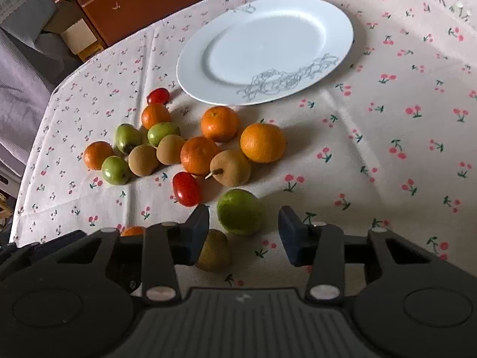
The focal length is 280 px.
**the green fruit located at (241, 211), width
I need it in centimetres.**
Approximately 3.0 cm

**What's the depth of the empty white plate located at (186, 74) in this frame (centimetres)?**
Approximately 30.3 cm

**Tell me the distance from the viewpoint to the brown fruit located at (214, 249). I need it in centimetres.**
Approximately 16.4 cm

